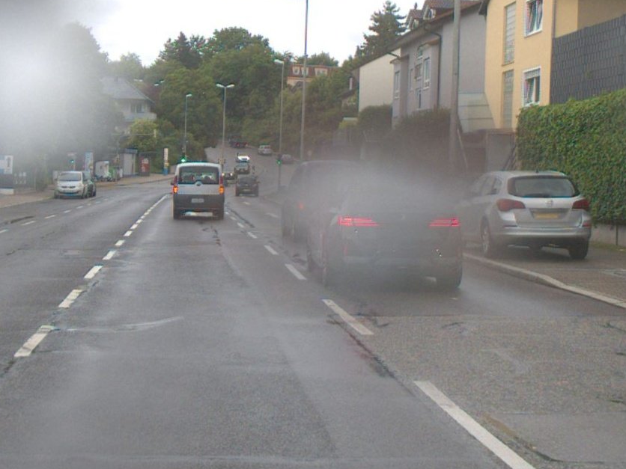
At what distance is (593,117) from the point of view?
1027 inches

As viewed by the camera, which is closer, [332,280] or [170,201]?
[332,280]

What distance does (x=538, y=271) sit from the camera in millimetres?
18741

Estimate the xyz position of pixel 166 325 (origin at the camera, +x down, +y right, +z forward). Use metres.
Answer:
(0.88, -1.49, 12.29)

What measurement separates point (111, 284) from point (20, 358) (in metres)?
6.76

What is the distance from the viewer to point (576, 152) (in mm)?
27357

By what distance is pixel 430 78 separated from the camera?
69310 mm

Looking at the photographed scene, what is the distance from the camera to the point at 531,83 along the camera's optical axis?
5081cm

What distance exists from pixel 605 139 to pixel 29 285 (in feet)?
44.3

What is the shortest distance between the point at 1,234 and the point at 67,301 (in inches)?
636

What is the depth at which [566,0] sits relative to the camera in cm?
4703

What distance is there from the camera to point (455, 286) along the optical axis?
1611cm

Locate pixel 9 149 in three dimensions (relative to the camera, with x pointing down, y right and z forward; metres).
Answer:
(-4.78, -17.99, 70.38)

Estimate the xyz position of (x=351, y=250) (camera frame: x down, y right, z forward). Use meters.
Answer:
(0.19, 0.49, 15.59)

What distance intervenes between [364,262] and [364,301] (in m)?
0.47

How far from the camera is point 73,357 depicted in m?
10.1

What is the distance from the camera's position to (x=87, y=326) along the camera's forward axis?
12094 mm

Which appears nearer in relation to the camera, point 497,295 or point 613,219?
point 497,295

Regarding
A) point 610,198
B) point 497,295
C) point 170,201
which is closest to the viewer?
point 497,295

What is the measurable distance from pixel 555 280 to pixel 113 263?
24.4 feet

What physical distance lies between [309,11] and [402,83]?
17434mm

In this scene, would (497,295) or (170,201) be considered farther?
(170,201)

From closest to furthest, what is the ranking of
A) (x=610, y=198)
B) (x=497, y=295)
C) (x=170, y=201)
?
(x=497, y=295), (x=610, y=198), (x=170, y=201)
